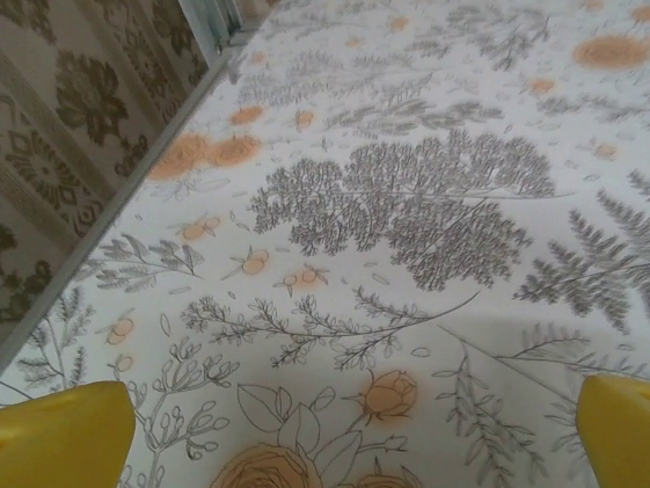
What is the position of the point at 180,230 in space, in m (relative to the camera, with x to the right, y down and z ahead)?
(-0.079, -0.008, 0.252)

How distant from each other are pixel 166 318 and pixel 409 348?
0.114 m

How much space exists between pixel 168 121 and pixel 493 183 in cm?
32.5

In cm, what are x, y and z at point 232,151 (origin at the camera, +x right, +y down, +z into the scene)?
(-5.9, -5.9, 29.0)

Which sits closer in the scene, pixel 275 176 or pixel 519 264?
pixel 519 264

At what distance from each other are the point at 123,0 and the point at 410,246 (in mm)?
337

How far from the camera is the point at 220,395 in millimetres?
181

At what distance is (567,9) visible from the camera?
309 mm

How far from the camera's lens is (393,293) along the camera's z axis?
19.2cm

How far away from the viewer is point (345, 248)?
215 mm

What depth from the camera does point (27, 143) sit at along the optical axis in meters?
0.305

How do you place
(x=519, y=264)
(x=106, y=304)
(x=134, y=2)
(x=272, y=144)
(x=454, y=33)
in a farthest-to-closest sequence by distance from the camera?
1. (x=134, y=2)
2. (x=454, y=33)
3. (x=272, y=144)
4. (x=106, y=304)
5. (x=519, y=264)

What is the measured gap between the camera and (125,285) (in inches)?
9.21

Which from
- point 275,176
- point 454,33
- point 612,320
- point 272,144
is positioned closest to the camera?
point 612,320

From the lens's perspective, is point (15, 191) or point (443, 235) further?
point (15, 191)

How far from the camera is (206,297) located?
0.707 ft

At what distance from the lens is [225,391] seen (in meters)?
0.182

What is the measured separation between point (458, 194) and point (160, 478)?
0.572 ft

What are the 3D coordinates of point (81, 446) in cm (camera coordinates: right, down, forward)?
(-4.2, 3.5, 8.1)

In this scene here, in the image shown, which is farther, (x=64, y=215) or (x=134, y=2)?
(x=134, y=2)

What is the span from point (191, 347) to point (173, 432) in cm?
3.6

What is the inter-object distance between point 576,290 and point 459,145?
0.104 m

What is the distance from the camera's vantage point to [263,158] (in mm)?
277
